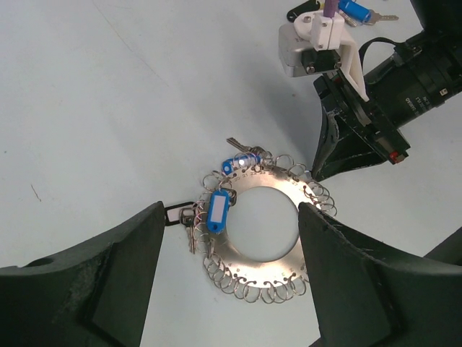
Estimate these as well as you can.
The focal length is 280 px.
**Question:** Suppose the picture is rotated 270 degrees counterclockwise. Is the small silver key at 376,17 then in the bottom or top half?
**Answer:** bottom

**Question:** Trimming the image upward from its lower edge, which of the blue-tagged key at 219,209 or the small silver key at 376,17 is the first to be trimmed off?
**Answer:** the blue-tagged key

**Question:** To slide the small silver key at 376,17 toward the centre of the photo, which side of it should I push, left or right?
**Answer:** right

